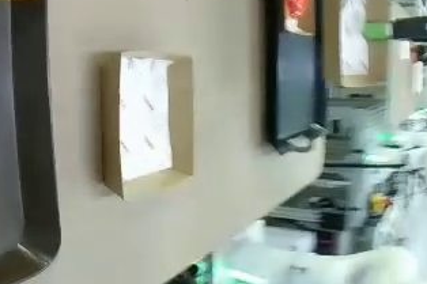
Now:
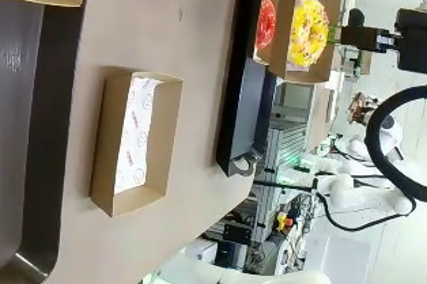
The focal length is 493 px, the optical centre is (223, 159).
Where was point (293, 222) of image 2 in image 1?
[387, 201]
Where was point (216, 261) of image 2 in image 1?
[315, 251]
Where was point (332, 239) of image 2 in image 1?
out of view
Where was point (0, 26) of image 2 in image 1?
out of view
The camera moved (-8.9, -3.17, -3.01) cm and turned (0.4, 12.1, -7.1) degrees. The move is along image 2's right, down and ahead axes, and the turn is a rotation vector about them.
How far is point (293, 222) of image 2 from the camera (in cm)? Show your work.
In image 1: (387, 201)
Lens distortion: too large to triangulate
Estimated depth ≈ 308.3 cm
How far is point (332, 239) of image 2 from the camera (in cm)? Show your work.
In image 1: out of view, so can't triangulate
Estimated depth ≈ 312.3 cm
